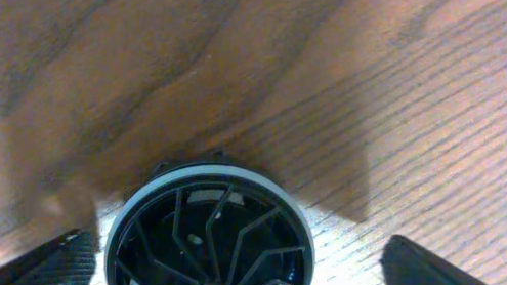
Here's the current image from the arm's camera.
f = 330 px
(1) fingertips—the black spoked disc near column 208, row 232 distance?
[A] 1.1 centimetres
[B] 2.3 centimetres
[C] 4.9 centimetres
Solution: B
